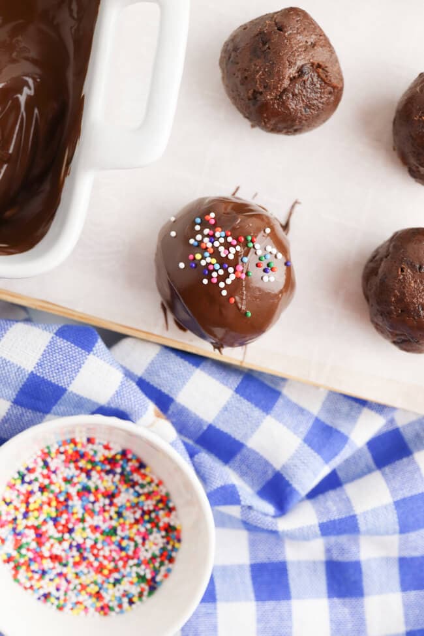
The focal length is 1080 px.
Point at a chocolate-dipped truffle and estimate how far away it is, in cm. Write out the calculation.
Pixel: (225, 269)
Endpoints: (204, 197), (246, 344)
Span in the image = √((246 - 204)² + (344 - 197)²) = 153 px
Real span ≈ 3.8 cm
Distance from the camera = focal length · real span / span in the image = 1080 · 3.8 / 153 = 26.8 cm
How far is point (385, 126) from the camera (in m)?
0.293
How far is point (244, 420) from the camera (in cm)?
29.8
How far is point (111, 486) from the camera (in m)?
0.295
